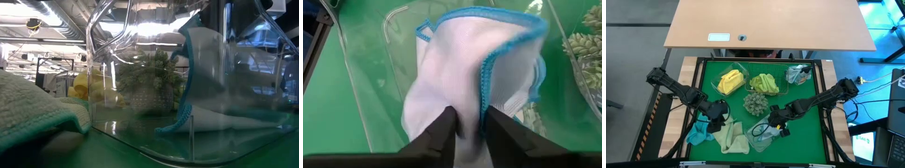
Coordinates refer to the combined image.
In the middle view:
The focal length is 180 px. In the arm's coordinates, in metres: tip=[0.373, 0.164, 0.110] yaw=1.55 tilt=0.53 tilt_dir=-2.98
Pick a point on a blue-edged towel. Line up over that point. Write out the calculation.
Blue-edged towel: at (467, 70)
Spot straight below the gripper: (469, 118)
Gap right in the picture ≈ -0.001 m
Gap up in the picture ≈ 0.027 m
Picture right, in the arm's axes = (cos(yaw), sin(yaw)) = (cos(1.55), sin(1.55)) = (0.021, 1.000)
Picture up, in the arm's axes = (-sin(yaw), cos(yaw)) = (-1.000, 0.021)
Move = gap right · picture right + gap up · picture up = -0.001 · (0.021, 1.000) + 0.027 · (-1.000, 0.021) = (-0.027, 0.000) m
Goal = tip + move = (0.373, 0.164) + (-0.027, 0.000) = (0.346, 0.164) m
Length of the move = √((-0.027)² + 0.000²) = 0.027 m
Already lined up (within 0.02 m)? 0.027 ≥ 0.02, so no
